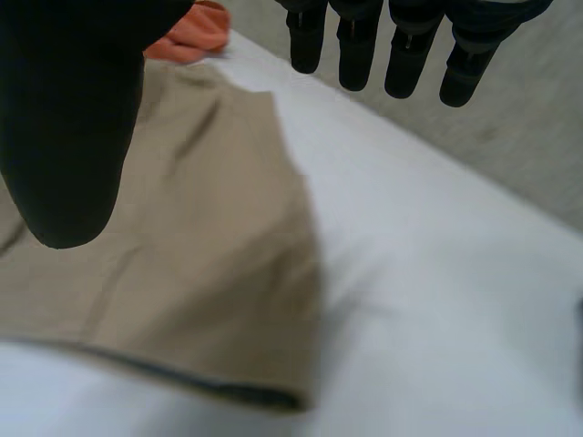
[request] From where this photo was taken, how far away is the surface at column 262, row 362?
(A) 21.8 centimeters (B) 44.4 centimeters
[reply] (A)
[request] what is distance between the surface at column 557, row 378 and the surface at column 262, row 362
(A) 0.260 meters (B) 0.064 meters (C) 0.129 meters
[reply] (A)
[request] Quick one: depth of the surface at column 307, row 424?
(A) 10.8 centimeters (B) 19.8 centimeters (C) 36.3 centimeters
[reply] (B)
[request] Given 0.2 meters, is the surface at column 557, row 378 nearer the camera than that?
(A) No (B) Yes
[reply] (A)
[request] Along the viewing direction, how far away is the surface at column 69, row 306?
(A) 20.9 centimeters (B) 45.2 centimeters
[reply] (A)
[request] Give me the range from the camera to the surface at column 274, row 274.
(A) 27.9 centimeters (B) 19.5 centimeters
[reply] (A)
